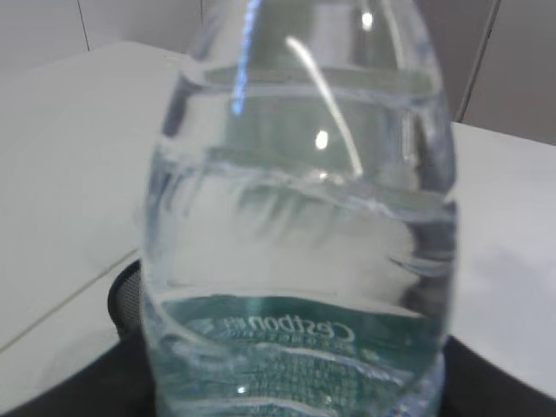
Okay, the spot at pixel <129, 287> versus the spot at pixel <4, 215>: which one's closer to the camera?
the spot at pixel <129, 287>
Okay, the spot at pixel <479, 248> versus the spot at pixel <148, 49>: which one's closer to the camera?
the spot at pixel <479, 248>
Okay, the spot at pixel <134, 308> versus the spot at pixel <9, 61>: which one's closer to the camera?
the spot at pixel <134, 308>
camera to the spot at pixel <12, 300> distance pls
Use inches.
about 16.2 inches
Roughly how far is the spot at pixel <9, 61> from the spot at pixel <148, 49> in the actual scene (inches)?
about 12.0 inches
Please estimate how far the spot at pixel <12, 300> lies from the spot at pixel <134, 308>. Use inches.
about 7.6 inches
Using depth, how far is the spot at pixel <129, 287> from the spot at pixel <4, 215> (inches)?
about 12.3 inches
